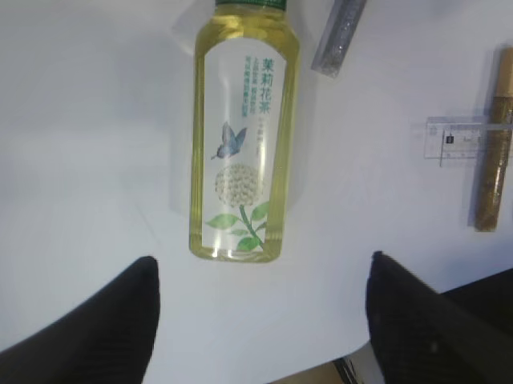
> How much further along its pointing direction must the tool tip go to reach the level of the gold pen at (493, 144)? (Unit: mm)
167 mm
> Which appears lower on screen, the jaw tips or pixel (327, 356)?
pixel (327, 356)
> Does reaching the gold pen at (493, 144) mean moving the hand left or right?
right
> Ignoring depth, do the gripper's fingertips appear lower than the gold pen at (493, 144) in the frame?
yes
